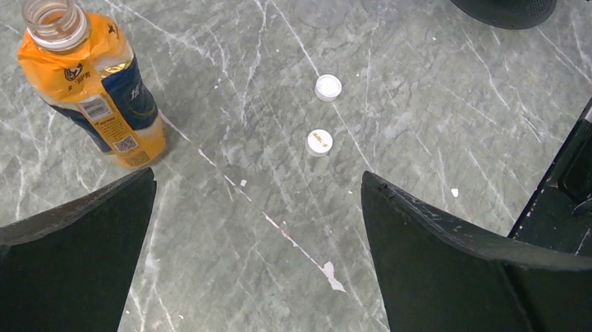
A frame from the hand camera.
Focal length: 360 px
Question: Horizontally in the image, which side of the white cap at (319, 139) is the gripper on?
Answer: left

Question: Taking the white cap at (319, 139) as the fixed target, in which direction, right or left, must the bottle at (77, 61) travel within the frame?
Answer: right

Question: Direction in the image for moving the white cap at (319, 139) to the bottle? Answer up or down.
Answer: up

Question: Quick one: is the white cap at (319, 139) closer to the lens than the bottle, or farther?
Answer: farther

